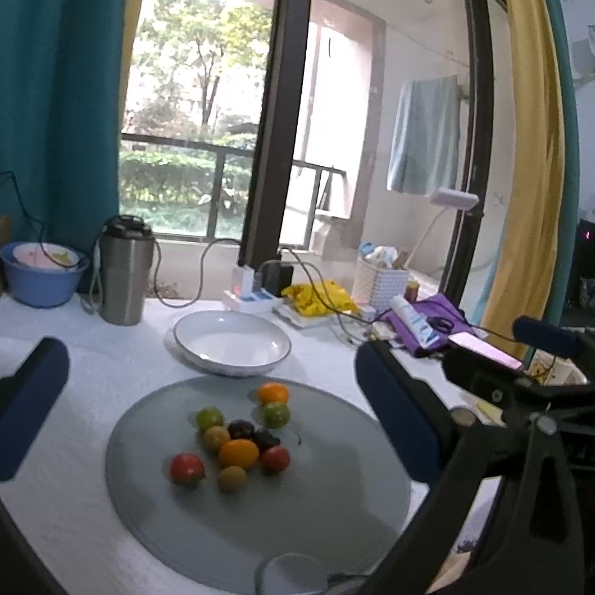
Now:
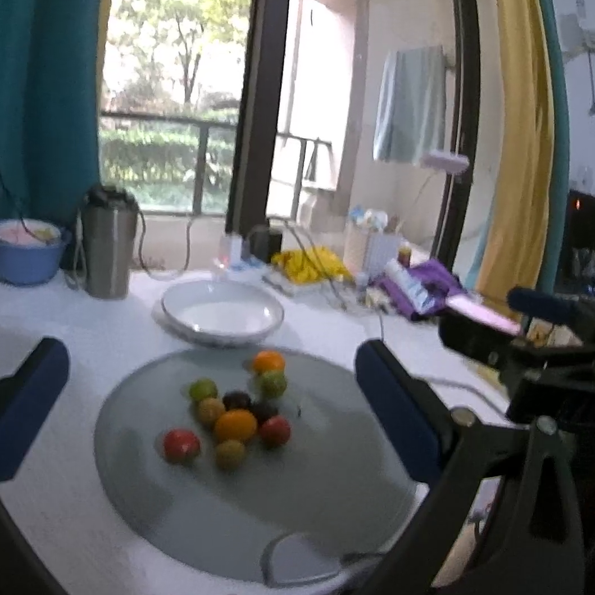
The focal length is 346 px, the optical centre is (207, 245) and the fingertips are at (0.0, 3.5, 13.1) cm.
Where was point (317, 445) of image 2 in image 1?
[314, 473]
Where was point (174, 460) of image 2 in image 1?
[180, 482]
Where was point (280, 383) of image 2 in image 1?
[283, 414]
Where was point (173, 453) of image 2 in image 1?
[179, 476]
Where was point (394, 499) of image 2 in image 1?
[379, 529]
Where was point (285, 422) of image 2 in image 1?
[286, 451]
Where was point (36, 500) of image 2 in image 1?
[49, 513]
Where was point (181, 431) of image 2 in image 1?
[187, 455]
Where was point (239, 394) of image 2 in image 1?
[243, 423]
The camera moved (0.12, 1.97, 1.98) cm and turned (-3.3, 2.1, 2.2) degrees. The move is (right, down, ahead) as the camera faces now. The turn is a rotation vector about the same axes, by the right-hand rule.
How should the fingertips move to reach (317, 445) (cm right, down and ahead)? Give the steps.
In image 1: (314, 473)
Lens distortion: too large to triangulate
Estimated depth ≈ 27.2 cm
Right of the camera ≈ 10.2 cm
Down from the camera ≈ 18.7 cm
Offset = (right, down, depth) - fingertips = (10.2, 18.7, 27.2) - (0.0, 3.5, 13.1) = (10.2, 15.2, 14.1) cm
Between the fingers? no
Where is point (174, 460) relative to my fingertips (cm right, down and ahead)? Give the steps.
In image 1: (180, 482)
Lens distortion: too large to triangulate
Estimated depth ≈ 24.1 cm
Right of the camera ≈ -2.7 cm
Down from the camera ≈ 17.5 cm
Offset = (right, down, depth) - fingertips = (-2.7, 17.5, 24.1) - (0.0, 3.5, 13.1) = (-2.7, 14.0, 11.0) cm
Between the fingers? no
